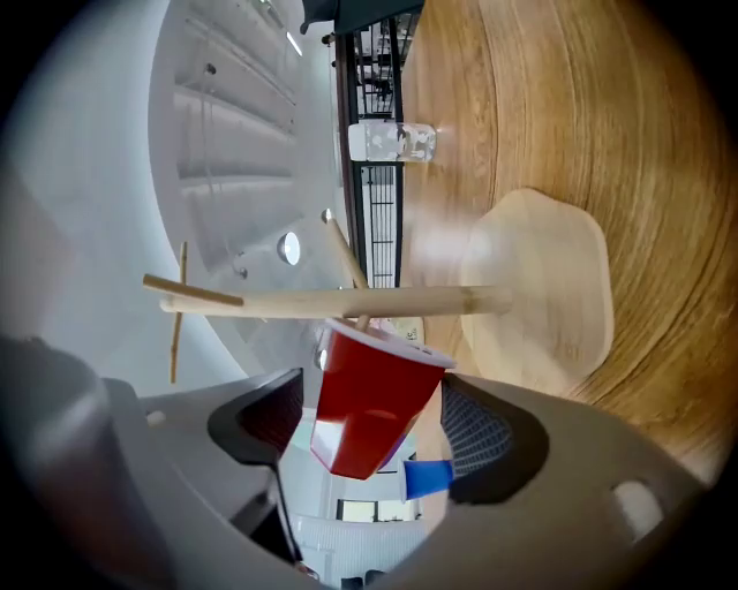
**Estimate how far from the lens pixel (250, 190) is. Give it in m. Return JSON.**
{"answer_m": 3.25}

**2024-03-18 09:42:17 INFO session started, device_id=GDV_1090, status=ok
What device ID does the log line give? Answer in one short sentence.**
The device ID in the log line is GDV_1090.

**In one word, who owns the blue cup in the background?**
Unknown

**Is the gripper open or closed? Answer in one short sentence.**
The gripper is partly open, with a red cup between its jaws.

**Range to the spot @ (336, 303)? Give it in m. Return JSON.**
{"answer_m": 0.11}

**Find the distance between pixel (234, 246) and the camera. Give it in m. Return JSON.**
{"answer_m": 2.93}

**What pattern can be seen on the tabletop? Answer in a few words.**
Wavy brown wood grain

